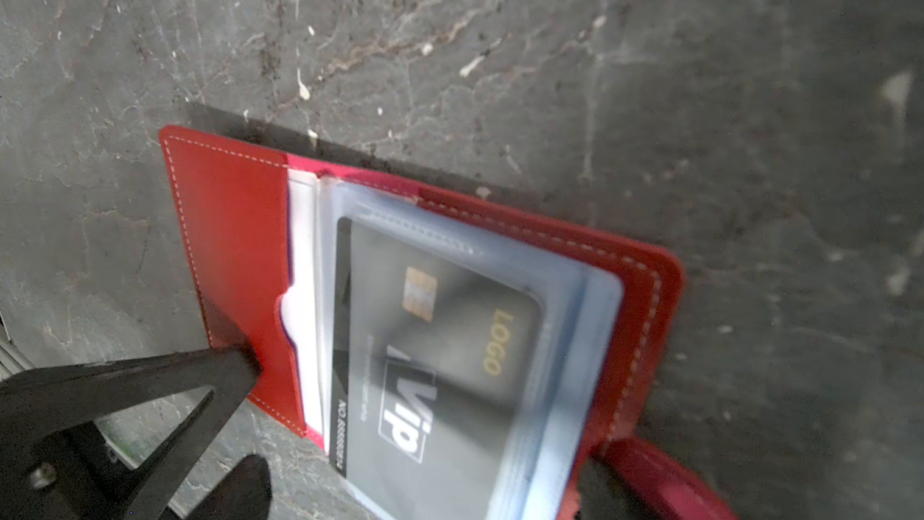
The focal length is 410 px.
(1) In the image, does the red cover at pixel 229,176 appear to the left of the gripper?
Solution: yes
(2) which direction does the dark grey credit card need to be dragged to reach the red cover at pixel 229,176, right or left?
Solution: left
(3) Which way, up or down in the image, would the dark grey credit card have to slide to end up at the red cover at pixel 229,176?
Solution: up
(4) Is 0.04 metres of forward travel too little to carry the fingertips to the point where they line up with the red cover at pixel 229,176?
Solution: yes
